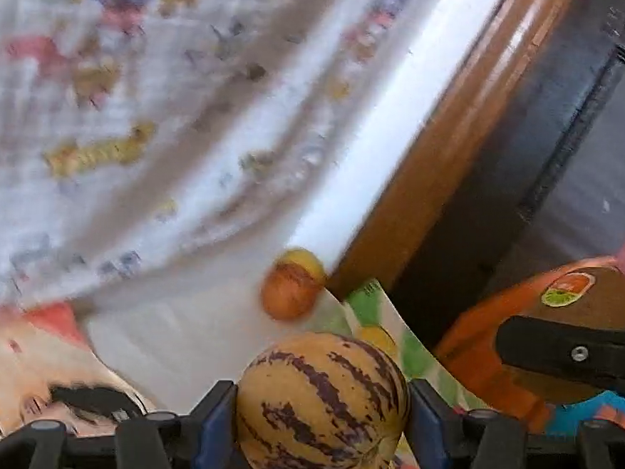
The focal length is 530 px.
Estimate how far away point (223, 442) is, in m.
0.12
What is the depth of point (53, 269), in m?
0.31
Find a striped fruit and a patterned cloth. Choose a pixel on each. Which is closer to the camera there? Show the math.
Striped fruit: pixel (322, 401), depth ≈ 12.5 cm
Patterned cloth: pixel (60, 25), depth ≈ 19.3 cm
Comparison: 12.5 < 19.3
Closer to the camera: striped fruit
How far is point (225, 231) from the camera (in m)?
0.46
